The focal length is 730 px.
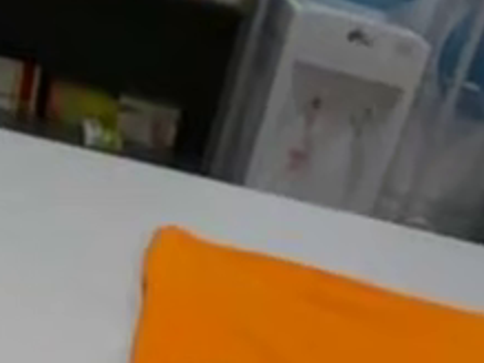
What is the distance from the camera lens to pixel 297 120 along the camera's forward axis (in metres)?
1.513

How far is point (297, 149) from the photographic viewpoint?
1543mm

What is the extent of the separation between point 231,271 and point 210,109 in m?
1.363

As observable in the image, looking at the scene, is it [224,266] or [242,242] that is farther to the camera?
[242,242]

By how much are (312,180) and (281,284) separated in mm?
1106

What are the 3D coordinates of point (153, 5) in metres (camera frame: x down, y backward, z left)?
(-0.406, -1.731, 0.209)

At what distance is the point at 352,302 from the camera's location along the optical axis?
0.483 metres

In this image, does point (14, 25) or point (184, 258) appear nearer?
point (184, 258)

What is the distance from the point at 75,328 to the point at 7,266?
0.066 meters

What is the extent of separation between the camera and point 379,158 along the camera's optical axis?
1.562m

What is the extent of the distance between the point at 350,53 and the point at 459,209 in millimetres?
731

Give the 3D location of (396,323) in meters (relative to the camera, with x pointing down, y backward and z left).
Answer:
(0.093, -0.476, -0.100)

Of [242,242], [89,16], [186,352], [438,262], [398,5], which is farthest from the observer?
[89,16]

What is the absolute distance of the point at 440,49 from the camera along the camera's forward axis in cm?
173.7

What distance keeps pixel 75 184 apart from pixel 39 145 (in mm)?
76

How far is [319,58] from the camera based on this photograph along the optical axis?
4.772 ft

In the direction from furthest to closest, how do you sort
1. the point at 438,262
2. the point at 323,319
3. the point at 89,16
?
the point at 89,16 → the point at 438,262 → the point at 323,319

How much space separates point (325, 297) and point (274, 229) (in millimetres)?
107

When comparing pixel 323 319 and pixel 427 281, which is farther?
pixel 427 281

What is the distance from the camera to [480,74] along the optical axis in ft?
5.108

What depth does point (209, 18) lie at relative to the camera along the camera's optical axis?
1746mm

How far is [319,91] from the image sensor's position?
1.493 m

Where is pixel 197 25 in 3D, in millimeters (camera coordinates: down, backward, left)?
(-364, -1755, 107)
